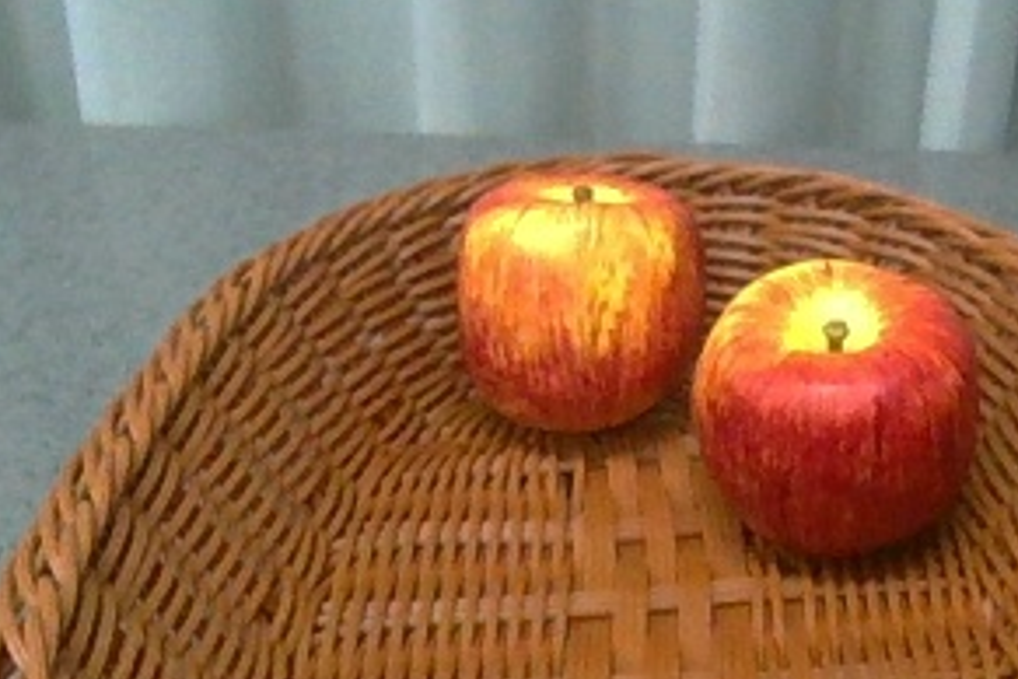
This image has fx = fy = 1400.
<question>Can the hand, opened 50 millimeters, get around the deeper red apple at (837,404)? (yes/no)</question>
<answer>no</answer>
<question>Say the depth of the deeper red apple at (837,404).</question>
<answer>Around 31.4 centimeters.</answer>
